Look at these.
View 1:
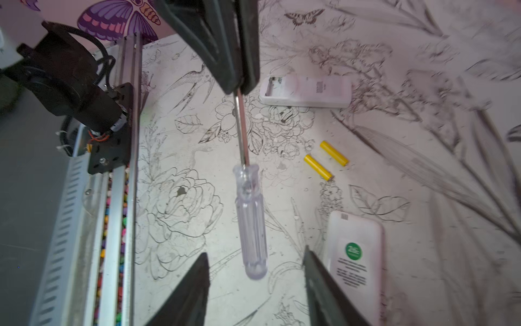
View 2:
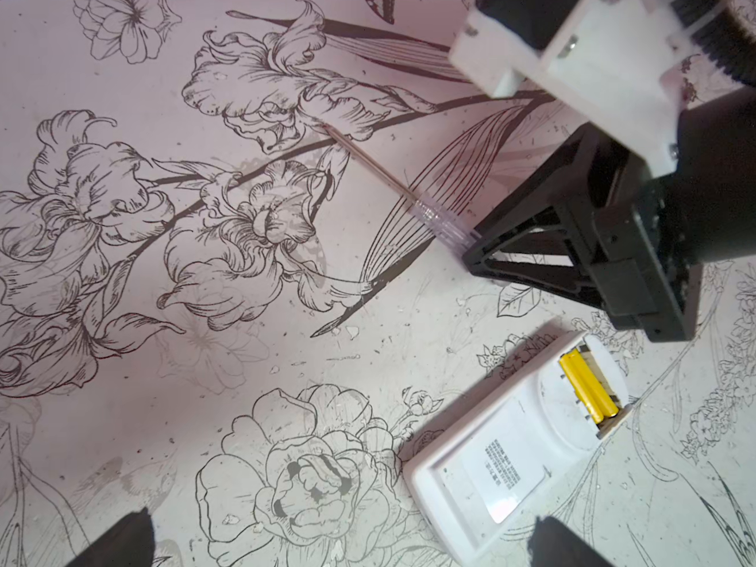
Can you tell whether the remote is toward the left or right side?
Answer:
Right.
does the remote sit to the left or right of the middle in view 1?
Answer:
Right.
